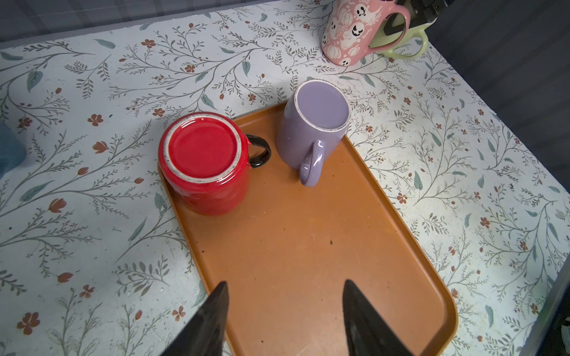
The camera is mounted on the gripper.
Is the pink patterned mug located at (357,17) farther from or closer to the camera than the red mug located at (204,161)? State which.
farther
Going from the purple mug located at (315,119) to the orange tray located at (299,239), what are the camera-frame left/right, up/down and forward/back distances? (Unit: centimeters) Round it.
2 to the left, then 14 down, then 3 forward
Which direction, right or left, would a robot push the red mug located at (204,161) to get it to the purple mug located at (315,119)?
right
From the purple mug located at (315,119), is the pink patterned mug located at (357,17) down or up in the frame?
up
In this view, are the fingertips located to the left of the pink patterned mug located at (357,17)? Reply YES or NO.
YES
